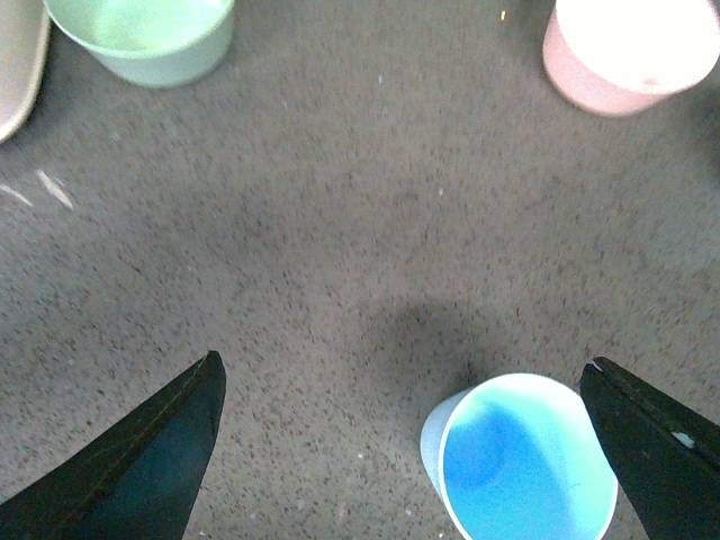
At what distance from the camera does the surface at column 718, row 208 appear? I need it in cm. 32.7
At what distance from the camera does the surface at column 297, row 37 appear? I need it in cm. 33.7
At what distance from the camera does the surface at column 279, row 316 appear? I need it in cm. 27.5
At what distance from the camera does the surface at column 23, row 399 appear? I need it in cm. 24.7
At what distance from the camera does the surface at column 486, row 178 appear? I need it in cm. 31.7
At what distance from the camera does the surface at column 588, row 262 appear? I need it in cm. 30.5
